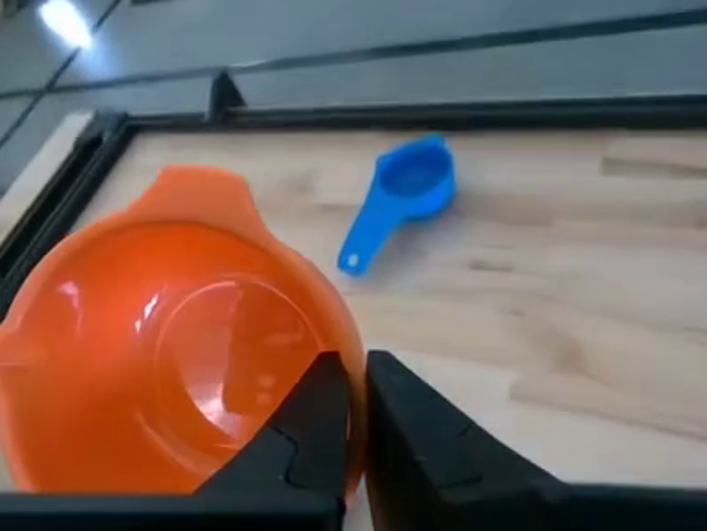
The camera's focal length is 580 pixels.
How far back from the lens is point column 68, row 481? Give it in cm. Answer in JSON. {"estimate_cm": 11.2}
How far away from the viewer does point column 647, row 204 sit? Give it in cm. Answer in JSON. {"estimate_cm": 44.5}
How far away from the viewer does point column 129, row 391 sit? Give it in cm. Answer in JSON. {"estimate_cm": 13.1}
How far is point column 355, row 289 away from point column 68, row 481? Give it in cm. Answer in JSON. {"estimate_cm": 37.4}
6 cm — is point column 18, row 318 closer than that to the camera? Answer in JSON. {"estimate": false}
